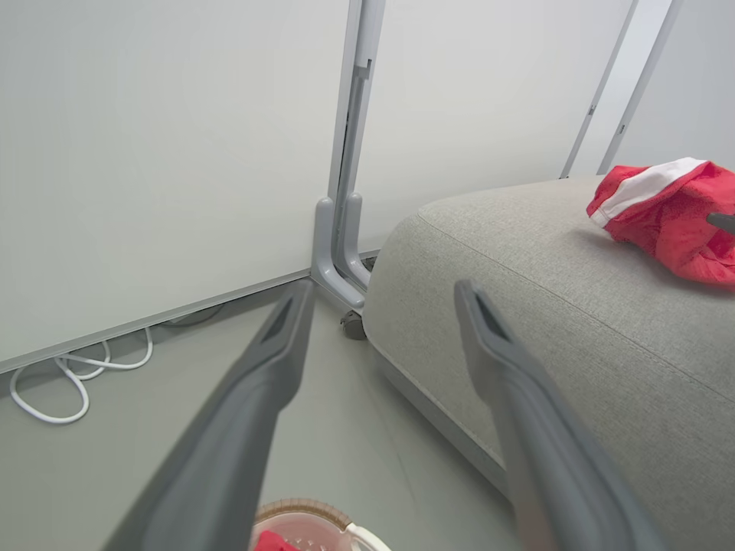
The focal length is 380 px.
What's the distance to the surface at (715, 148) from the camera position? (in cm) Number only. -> 102.4
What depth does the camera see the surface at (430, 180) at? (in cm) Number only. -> 95.2
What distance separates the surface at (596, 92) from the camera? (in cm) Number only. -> 124.4
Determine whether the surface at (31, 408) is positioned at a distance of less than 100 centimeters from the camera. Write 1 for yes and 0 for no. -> 1
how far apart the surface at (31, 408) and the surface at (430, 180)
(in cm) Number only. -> 87.6
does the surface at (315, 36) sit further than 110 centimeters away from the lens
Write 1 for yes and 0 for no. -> 0
